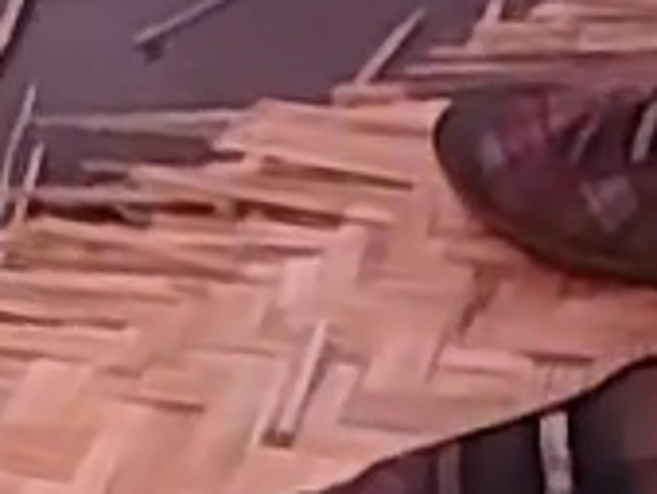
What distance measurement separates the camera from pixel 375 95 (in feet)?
3.477

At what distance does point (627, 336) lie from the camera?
0.869 m

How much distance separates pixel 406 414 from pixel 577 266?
93 millimetres

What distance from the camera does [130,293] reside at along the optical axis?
0.967 m

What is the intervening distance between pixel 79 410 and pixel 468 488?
0.204 m

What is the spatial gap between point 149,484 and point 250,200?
19.1 cm

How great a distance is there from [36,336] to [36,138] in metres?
0.170

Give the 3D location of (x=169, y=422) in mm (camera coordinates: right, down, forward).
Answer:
(-63, 69, 885)

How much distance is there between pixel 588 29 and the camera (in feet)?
3.472

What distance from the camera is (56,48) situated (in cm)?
128.0

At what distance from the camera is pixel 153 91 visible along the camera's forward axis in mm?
1211

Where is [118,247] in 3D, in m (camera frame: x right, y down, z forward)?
(-0.094, 0.000, 1.003)

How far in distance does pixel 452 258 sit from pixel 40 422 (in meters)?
0.183

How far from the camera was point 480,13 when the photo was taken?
1089 mm

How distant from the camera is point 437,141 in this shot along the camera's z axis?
98.1 cm

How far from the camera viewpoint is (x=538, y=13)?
3.518 feet

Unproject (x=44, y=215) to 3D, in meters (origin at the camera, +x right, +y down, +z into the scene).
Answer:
(-0.133, -0.014, 1.050)
